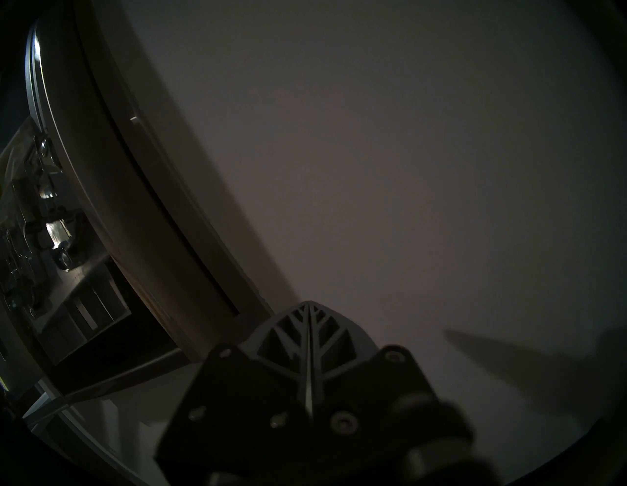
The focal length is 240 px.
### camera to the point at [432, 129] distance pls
14.1 centimeters

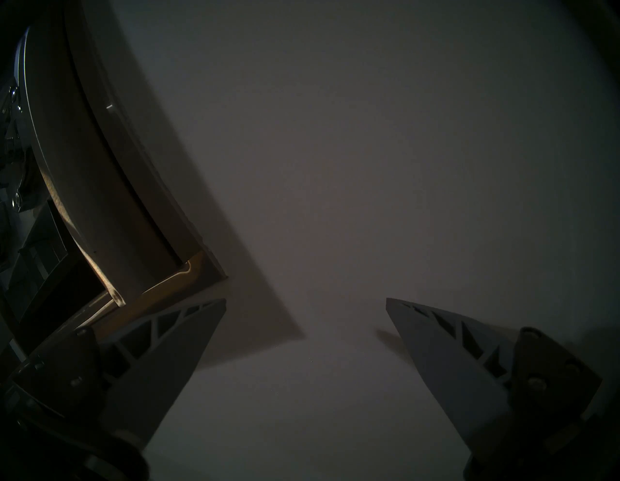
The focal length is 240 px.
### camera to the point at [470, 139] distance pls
13.0 centimeters

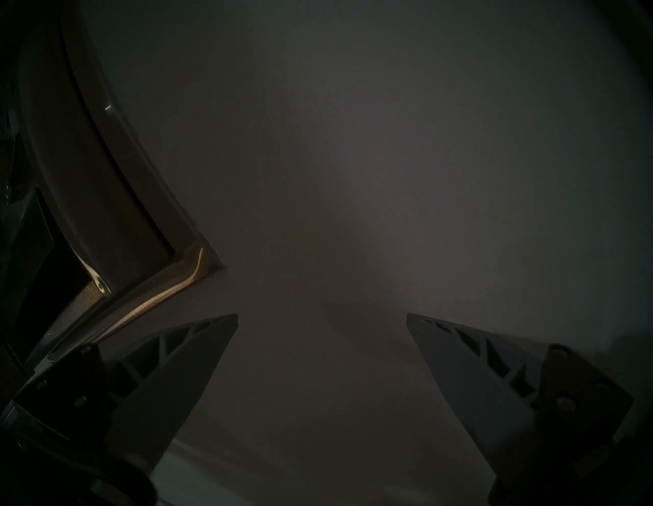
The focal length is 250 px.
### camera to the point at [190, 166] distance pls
14.4 centimeters

